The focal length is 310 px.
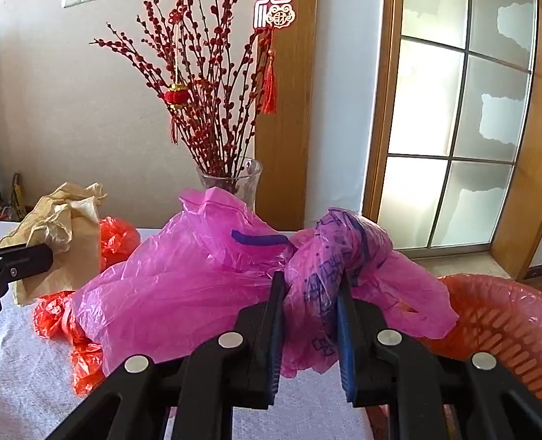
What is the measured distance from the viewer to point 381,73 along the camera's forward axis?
81.1 centimetres

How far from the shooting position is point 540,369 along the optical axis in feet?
0.866

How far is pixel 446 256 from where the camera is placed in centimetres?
151.6

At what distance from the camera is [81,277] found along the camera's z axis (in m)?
0.176

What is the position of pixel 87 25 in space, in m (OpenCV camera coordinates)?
(-0.619, -0.601, 0.724)

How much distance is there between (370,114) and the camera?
0.885 meters

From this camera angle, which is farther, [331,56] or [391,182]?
[391,182]

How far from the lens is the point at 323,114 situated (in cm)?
88.8

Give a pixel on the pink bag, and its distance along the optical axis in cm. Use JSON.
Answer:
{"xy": [190, 293], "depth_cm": 12.0}

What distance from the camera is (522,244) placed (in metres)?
1.221

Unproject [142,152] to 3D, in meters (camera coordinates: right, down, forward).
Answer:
(-0.425, -0.214, 0.943)

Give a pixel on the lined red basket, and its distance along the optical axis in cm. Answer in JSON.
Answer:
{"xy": [538, 343], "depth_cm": 27.8}

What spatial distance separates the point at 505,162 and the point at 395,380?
171.0 centimetres

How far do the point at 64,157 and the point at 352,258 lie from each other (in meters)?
1.165

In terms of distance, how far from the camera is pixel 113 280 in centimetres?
13.2

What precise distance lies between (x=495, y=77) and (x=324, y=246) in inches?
60.37

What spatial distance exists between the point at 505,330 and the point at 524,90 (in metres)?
1.435

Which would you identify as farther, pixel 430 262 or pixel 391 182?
pixel 430 262

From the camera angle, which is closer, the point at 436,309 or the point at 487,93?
the point at 436,309
